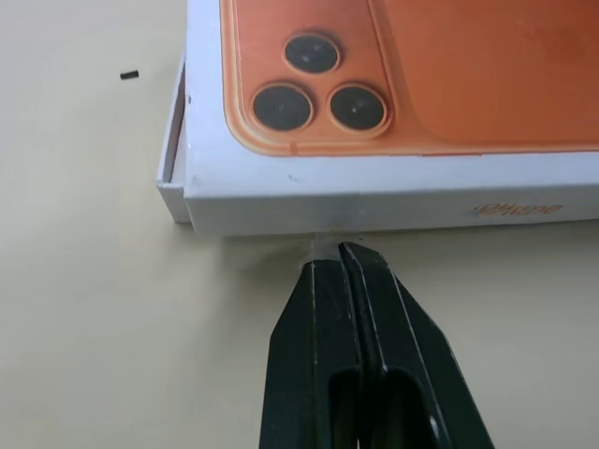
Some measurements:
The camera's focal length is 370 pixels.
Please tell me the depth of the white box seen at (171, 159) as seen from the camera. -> The white box seen at (171, 159) sits 10.7 cm from the camera.
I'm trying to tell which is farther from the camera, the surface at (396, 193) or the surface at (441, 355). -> As for the surface at (396, 193) and the surface at (441, 355), the farther away is the surface at (396, 193).
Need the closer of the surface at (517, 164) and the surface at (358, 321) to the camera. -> Of the surface at (517, 164) and the surface at (358, 321), the lower depth value goes to the surface at (358, 321).
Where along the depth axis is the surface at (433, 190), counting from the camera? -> The distance between the lens and the surface at (433, 190) is 8.8 cm.
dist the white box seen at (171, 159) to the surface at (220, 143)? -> Going straight from the white box seen at (171, 159) to the surface at (220, 143) covers 2.6 cm.
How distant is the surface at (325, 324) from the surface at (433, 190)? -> The surface at (433, 190) and the surface at (325, 324) sit about 4.5 cm from each other.
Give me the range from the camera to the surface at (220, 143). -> The surface at (220, 143) has a depth from the camera of 8.8 cm.
